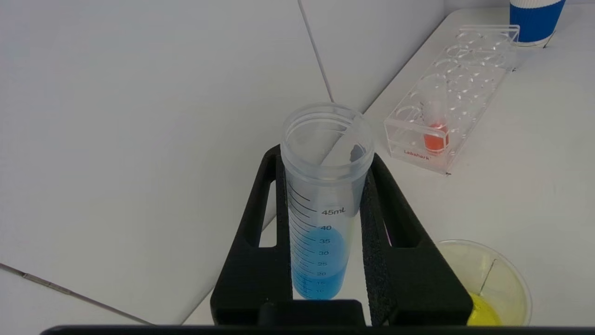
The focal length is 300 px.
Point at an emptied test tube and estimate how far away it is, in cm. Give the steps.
Position in the image: (433, 83)
Opposite edges: (430, 75), (440, 152)
Span in pixels = √((440 - 430)² + (152 - 75)²) = 78 px
Physical span ≈ 10.0 cm
Depth = focal length × physical span / span in pixels = 300 × 10.0 / 78 = 38.5 cm
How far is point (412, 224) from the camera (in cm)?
8.5
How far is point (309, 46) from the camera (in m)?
0.421
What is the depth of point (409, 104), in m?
0.426
